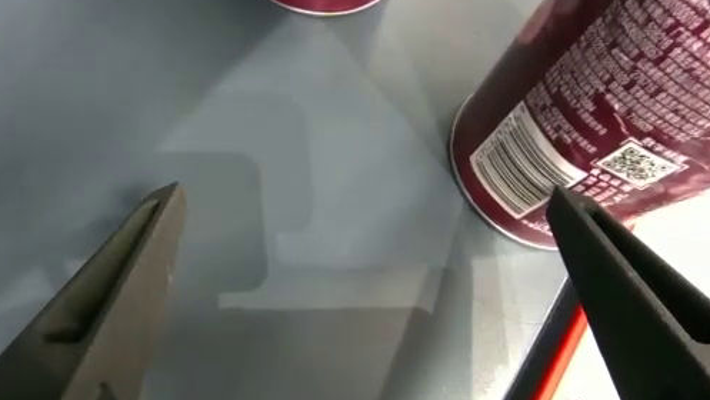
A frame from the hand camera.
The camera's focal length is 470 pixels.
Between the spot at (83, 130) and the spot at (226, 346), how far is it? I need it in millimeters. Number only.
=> 82
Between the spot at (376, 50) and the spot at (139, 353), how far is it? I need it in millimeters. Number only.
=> 128
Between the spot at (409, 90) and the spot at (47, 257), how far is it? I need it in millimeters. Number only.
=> 126
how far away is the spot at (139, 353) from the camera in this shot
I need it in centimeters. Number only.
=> 8.9
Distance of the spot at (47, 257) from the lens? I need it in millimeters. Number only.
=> 128
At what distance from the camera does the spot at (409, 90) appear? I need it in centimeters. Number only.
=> 16.7
